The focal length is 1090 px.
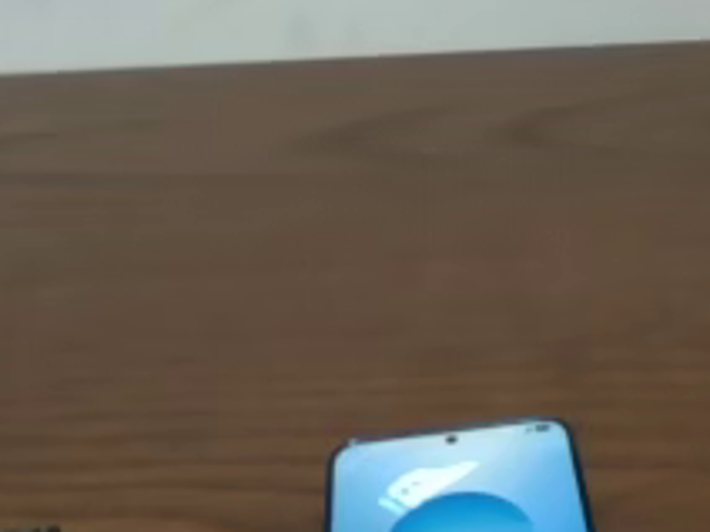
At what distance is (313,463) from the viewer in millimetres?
353

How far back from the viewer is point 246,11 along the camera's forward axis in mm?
596

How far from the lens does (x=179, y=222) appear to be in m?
0.48

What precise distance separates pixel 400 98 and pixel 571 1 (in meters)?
0.11

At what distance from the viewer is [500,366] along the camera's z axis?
0.38 meters

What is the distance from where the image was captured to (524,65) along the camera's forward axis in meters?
0.58

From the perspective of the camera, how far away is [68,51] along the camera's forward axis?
2.020ft

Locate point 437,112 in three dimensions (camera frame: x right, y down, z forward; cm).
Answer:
(4.2, -7.7, 54.3)

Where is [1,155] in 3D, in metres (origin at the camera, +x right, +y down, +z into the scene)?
(-0.158, -0.052, 0.550)

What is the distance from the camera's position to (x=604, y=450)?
1.106 feet

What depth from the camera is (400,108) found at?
551 mm

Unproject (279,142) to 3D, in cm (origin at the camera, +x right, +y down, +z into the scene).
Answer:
(-3.3, -5.9, 53.2)

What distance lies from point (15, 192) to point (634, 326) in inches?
11.16

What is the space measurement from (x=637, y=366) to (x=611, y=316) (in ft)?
0.10

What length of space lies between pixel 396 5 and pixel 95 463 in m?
0.32

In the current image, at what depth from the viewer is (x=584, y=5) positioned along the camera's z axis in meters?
0.58
